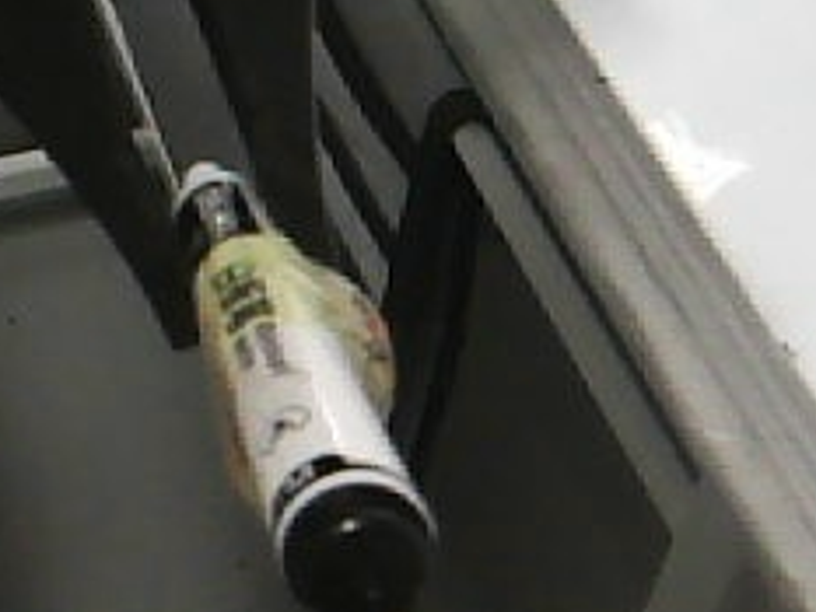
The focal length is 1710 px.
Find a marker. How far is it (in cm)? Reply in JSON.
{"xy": [292, 407], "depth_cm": 17.3}
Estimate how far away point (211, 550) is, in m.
1.230
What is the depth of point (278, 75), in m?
0.236
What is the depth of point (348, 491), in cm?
15.7
